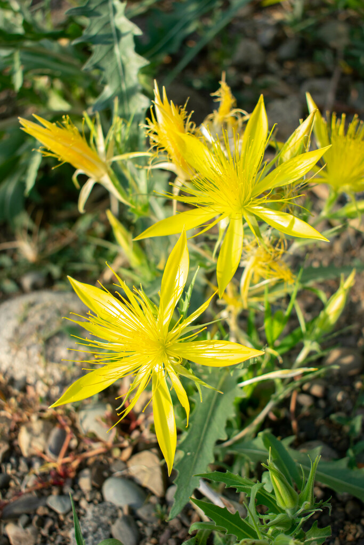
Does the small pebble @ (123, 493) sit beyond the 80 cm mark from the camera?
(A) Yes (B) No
(B) No

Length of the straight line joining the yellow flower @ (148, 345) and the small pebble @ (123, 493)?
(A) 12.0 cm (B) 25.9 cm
(A) 12.0 cm

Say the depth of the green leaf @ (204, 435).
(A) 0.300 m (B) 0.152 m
(A) 0.300 m

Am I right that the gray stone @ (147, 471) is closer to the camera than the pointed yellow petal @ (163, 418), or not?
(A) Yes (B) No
(B) No

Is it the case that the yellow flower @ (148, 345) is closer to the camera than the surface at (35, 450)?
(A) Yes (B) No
(A) Yes

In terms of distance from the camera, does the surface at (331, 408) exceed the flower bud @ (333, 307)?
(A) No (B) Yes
(B) Yes

